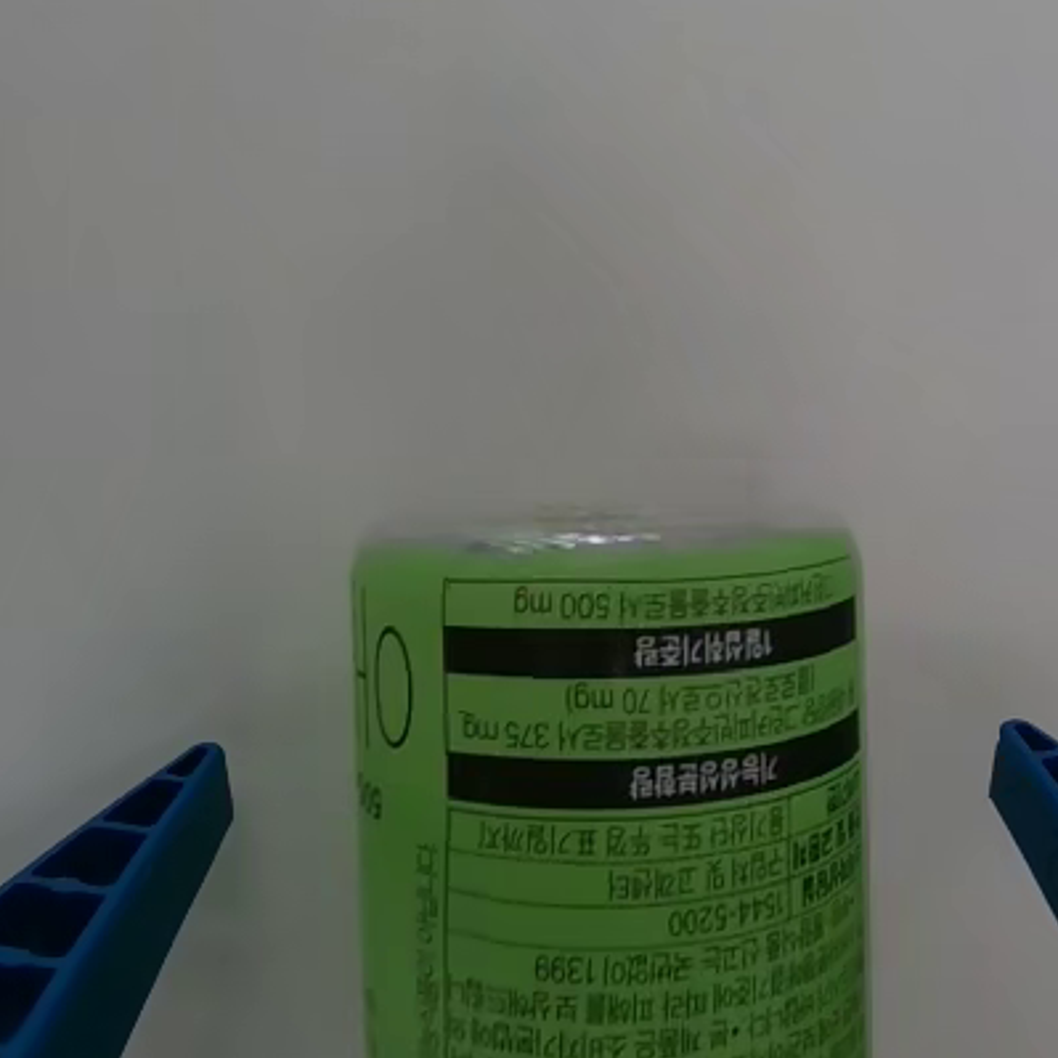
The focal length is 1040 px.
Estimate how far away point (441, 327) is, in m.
0.161
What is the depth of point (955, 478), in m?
0.196
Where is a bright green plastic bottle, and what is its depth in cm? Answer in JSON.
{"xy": [619, 940], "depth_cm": 10.2}
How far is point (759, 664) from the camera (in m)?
0.106
